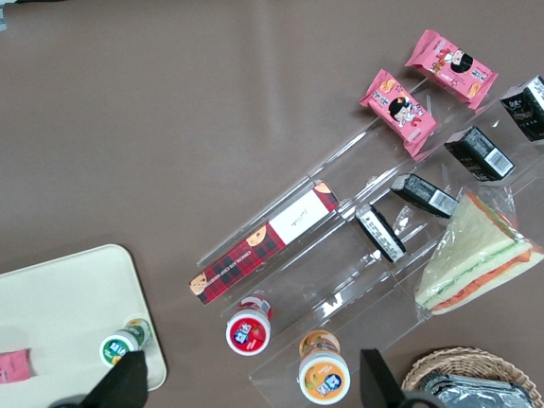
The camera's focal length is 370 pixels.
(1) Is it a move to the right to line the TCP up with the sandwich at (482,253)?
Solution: Yes
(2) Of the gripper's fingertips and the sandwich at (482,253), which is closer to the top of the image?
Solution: The sandwich at (482,253)
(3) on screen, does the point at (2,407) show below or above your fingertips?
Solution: Below
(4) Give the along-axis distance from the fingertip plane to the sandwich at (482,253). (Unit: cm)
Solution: 21.2 cm
